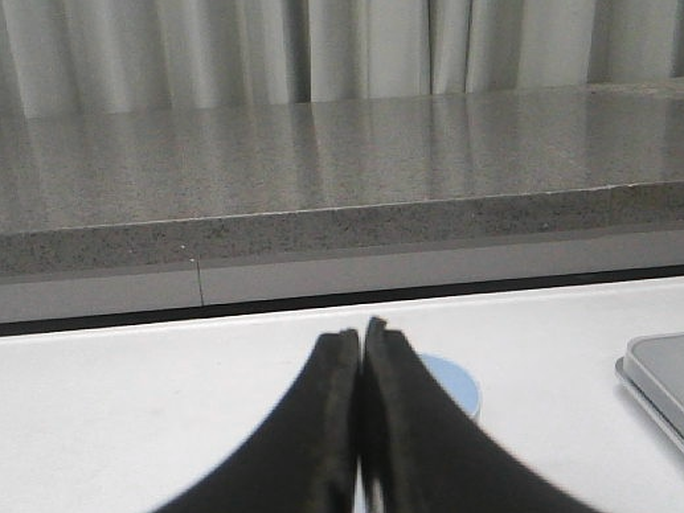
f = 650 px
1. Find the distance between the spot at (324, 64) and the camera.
113.2 cm
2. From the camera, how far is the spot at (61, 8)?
107.5 cm
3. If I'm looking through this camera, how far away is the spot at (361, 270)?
59.1 cm
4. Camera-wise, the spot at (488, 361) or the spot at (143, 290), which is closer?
The spot at (488, 361)
